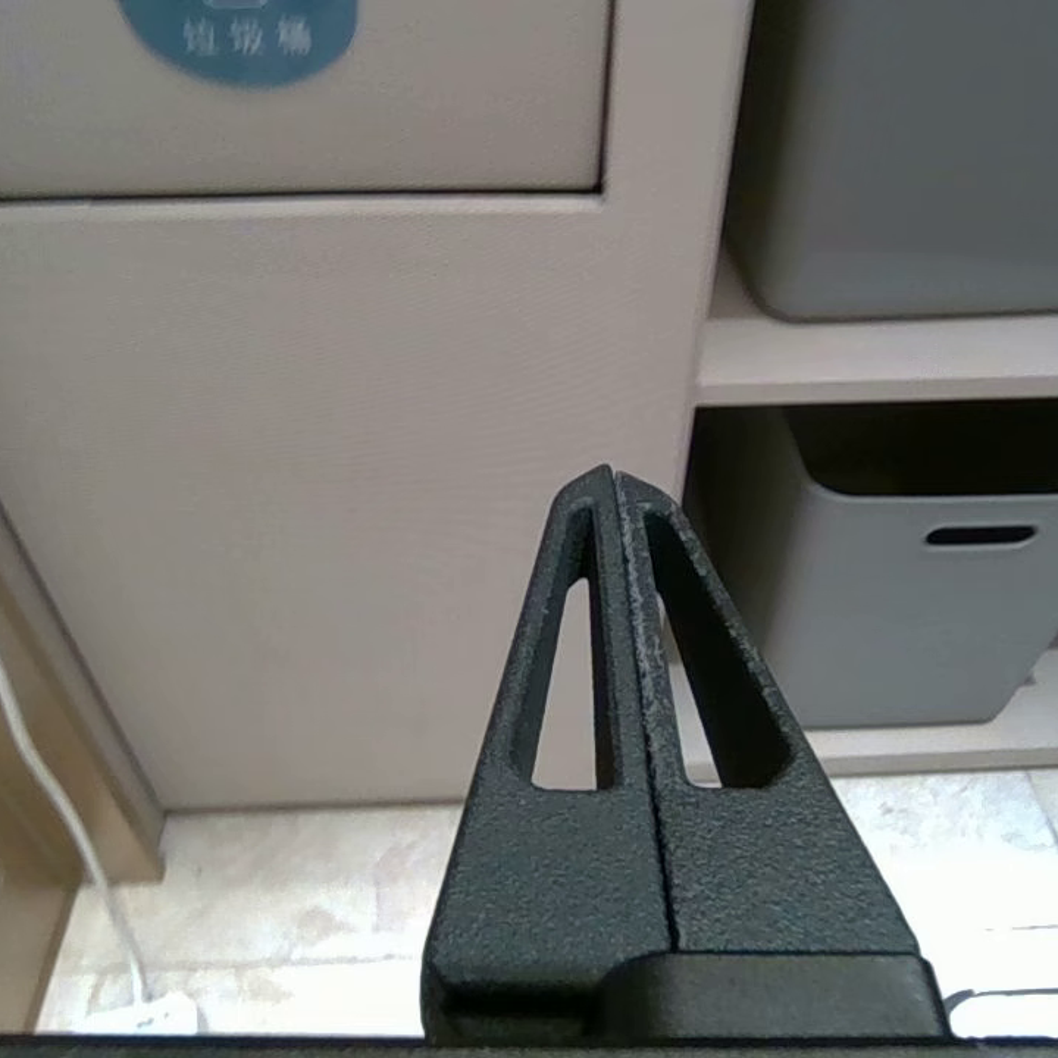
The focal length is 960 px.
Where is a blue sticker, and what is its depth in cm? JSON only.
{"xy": [240, 41], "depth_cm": 41.6}
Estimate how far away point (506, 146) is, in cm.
45.5
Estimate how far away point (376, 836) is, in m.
0.858
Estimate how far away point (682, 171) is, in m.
0.452
